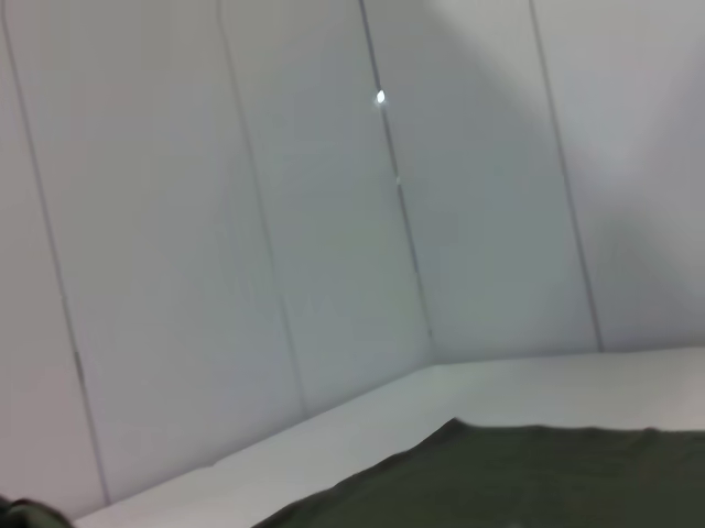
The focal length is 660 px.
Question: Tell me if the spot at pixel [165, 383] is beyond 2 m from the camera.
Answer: No

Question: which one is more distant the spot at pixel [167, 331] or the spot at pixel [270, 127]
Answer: The spot at pixel [270, 127]

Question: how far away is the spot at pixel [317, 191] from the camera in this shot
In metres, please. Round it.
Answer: 1.3 m

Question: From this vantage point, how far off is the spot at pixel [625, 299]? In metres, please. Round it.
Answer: 1.1 m

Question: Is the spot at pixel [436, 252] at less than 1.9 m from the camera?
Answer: Yes

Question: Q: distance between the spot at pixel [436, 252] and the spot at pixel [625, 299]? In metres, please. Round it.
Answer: 0.4 m

